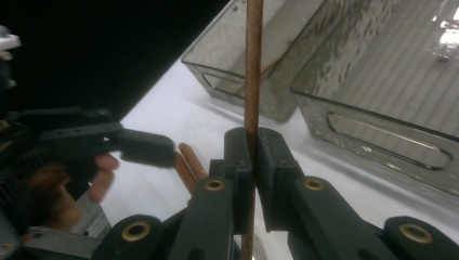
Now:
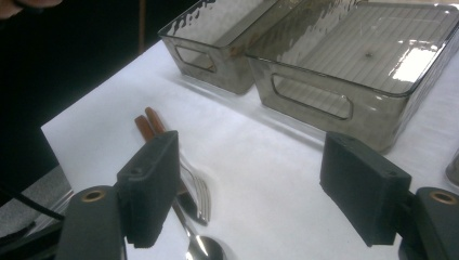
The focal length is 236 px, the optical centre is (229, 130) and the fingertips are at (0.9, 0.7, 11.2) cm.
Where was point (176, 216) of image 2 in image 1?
out of view
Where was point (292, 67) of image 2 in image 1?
[358, 110]
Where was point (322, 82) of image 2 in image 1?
[400, 129]
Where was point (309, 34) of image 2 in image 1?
[358, 39]
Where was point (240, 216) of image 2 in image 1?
out of view
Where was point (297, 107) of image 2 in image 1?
[361, 147]
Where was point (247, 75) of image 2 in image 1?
[289, 100]
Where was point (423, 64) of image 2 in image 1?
out of view
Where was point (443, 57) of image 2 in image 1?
out of view
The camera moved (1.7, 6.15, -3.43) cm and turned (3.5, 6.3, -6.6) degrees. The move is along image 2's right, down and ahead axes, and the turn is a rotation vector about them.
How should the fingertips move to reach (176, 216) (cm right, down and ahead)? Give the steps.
In image 1: out of view, so can't triangulate
Depth ≈ 23.6 cm
Right of the camera = (x - centre x) × depth / focal length = (176 - 229) × 23.6 / 236 = -5.3 cm
Down from the camera = (y - centre y) × depth / focal length = (216 - 130) × 23.6 / 236 = 8.6 cm
From the fingertips = (right, down, depth) - fingertips = (-5.3, 8.6, 23.6) - (0.9, 0.7, 11.2) = (-6.2, 7.9, 12.4) cm
Would the fingertips close on that exact spot? no
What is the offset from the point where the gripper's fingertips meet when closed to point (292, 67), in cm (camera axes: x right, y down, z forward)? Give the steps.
In image 1: (358, 110)
Lens distortion: small
Without the rotation = (358, 110) rotated by (-3.5, -6.3, 6.6) degrees = (327, 138)
Disparity in y = 138 - 67 = 71 px
Pixels from centre = 138 - 130 = 8 px
Depth = (focal length × move down - pixels from centre × move ahead) / disparity = (236 × 6.15 - 8 × (-3.43)) / 71 = (1451.4 - (-27.44)) / 71 = 1478.84 / 71 = 20.8 cm
Right of the camera = (x - centre x) × depth / focal length = (292 - 229) × 20.8 / 236 = 5.6 cm
Down from the camera = (y - centre y) × depth / focal length = (67 - 130) × 20.8 / 236 = -5.6 cm
From the fingertips = (right, down, depth) - fingertips = (5.6, -5.6, 20.8) - (0.9, 0.7, 11.2) = (4.7, -6.3, 9.6) cm
Would the fingertips close on that exact spot? no
